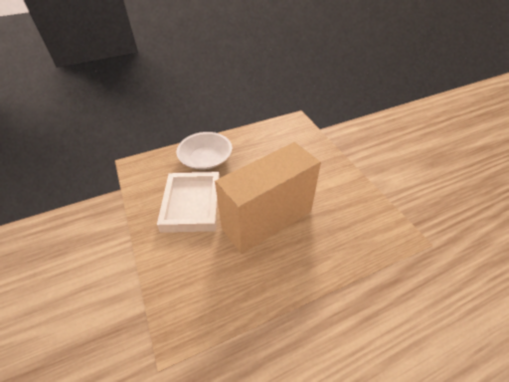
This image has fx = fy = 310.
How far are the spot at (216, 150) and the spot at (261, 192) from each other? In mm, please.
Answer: 232
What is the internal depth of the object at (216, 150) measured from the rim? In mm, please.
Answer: 18
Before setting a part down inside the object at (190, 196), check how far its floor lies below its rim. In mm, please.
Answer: 11
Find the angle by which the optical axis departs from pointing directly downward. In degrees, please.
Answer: 43
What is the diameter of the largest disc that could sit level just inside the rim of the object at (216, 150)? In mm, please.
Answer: 88
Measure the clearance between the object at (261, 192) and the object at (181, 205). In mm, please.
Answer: 8
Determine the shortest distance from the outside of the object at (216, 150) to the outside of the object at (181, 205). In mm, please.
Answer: 8
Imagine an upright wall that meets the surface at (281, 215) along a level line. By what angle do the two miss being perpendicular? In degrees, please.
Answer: 90
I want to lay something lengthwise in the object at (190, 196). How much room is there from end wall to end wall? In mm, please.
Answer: 88
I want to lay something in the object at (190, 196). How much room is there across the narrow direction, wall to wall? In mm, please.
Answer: 66
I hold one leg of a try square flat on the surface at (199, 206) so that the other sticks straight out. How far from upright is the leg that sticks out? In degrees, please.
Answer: 0
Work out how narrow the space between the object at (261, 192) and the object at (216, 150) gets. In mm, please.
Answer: 101
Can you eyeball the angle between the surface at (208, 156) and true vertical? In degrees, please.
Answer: 90
